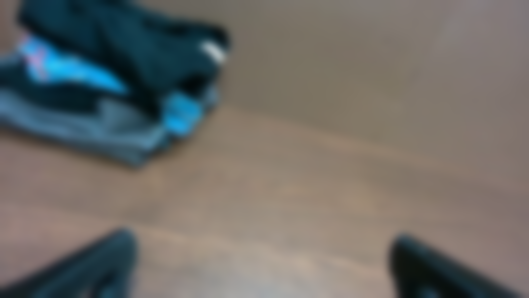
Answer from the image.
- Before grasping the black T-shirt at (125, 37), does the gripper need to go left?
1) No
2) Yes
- 2
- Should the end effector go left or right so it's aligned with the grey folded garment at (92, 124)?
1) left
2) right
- 1
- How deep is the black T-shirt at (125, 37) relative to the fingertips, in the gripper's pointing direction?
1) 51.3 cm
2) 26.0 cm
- 2
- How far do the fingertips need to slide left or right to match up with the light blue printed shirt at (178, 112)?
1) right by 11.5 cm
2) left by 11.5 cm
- 2
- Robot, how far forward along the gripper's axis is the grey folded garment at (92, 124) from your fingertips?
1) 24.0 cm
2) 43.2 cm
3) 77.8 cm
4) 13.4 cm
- 1
